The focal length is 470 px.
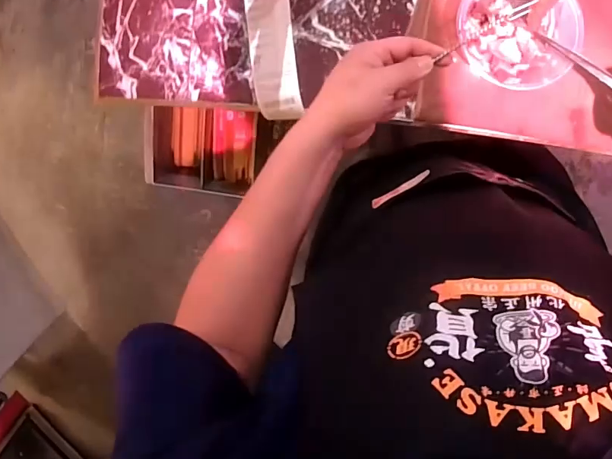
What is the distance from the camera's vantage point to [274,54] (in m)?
0.53

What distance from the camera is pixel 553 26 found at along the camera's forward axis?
433 millimetres

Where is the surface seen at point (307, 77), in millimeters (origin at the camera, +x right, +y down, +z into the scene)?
(-3, -179, 537)

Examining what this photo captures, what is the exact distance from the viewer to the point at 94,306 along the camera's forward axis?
64.32 inches

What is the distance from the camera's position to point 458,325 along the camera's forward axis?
0.863 feet

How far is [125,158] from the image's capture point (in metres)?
1.47

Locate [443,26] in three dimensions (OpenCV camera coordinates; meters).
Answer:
(0.150, -0.237, 0.486)

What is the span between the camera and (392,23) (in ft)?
1.64

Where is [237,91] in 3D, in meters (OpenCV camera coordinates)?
(-0.092, -0.169, 0.567)

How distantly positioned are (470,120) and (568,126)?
12.5 centimetres

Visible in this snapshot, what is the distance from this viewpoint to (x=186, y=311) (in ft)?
1.35

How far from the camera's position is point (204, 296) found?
397mm

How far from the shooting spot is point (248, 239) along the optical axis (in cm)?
38.9
